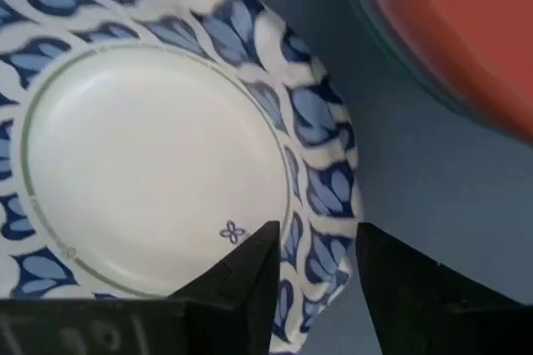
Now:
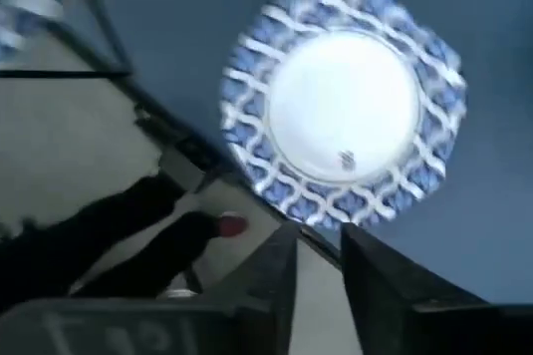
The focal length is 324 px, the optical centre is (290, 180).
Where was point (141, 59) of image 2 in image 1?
out of view
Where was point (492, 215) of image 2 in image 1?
[433, 232]
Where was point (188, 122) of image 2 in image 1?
out of view
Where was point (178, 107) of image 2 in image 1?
out of view
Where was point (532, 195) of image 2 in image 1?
[477, 180]
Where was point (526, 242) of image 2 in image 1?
[501, 249]
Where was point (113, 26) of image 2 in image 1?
out of view
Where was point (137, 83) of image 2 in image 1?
out of view
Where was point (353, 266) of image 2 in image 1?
on the gripper
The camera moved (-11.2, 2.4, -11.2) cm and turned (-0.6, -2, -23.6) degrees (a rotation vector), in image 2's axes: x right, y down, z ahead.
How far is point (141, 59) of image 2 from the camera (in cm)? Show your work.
Same point in image 1: out of view, so can't triangulate
Estimated depth: about 30.5 cm
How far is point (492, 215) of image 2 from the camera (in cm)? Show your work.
Same point in image 1: (433, 232)
Lens distortion: small
Without the rotation = (433, 232) rotated by (0.6, 2, 23.6) degrees = (413, 285)
Parallax in x = 413 - 492 = -79 px
Pixels from centre = 413 - 290 = 123 px
Depth = (focal length * move right - pixels from centre * move ahead) / parallax = (324 * (-11.2) - 123 * (-11.2)) / (-79) = (-3628.8 - (-1377.6)) / (-79) = -2251.2 / (-79) = 28.5 cm
